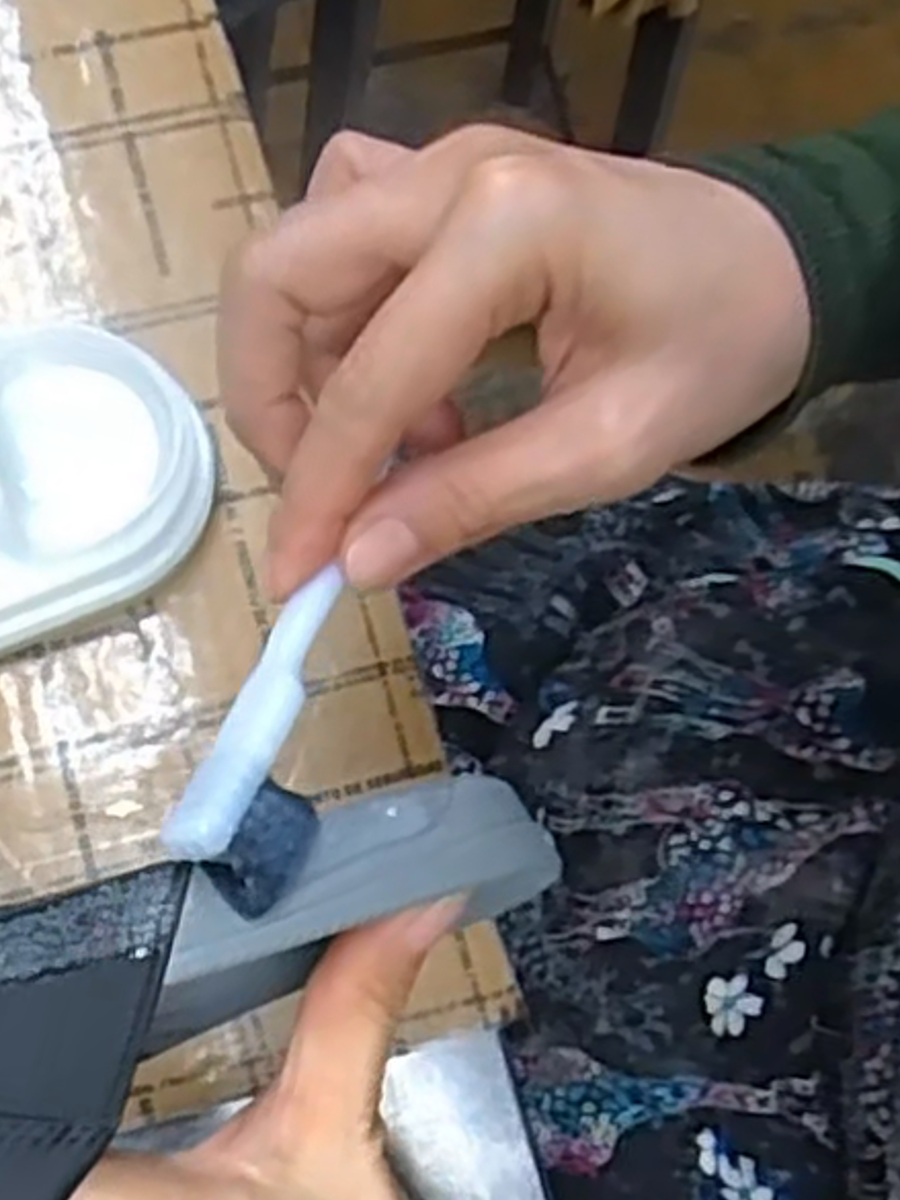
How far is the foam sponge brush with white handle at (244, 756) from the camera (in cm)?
24.5
